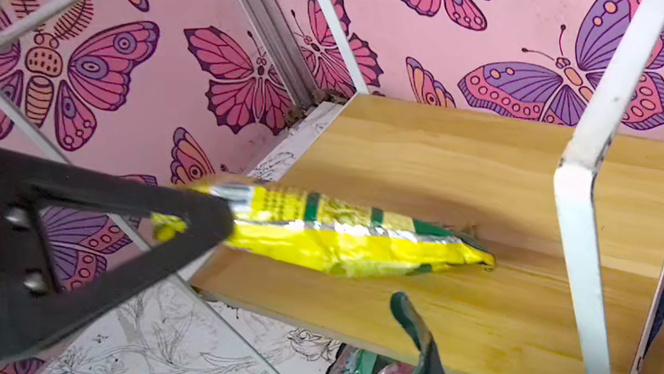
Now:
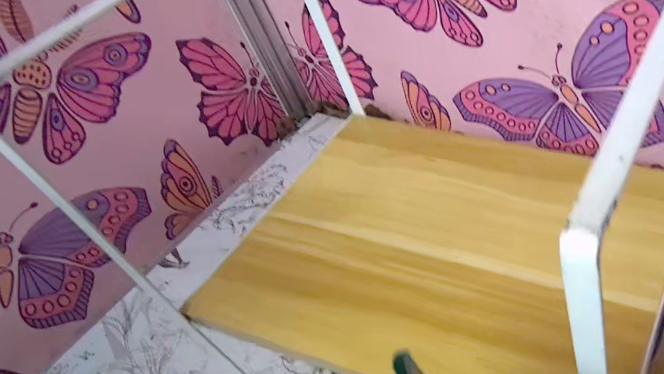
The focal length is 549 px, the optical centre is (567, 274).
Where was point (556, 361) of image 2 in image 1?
[558, 327]
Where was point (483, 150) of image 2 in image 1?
[486, 124]
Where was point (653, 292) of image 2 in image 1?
[655, 259]
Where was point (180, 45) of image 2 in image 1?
[187, 34]
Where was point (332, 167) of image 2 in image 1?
[336, 144]
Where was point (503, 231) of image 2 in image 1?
[505, 202]
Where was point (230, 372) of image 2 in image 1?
[240, 353]
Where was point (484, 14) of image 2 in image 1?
out of view
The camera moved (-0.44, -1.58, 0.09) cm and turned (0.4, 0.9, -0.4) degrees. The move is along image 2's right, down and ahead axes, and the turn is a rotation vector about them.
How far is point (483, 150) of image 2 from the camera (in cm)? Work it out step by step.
In image 1: (486, 124)
Lens distortion: small, but non-square pixels can throw off triangulation
Depth by eye ≈ 41.7 cm
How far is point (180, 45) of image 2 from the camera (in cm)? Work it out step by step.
In image 1: (187, 34)
Lens distortion: small, but non-square pixels can throw off triangulation
Depth by eye ≈ 70.5 cm
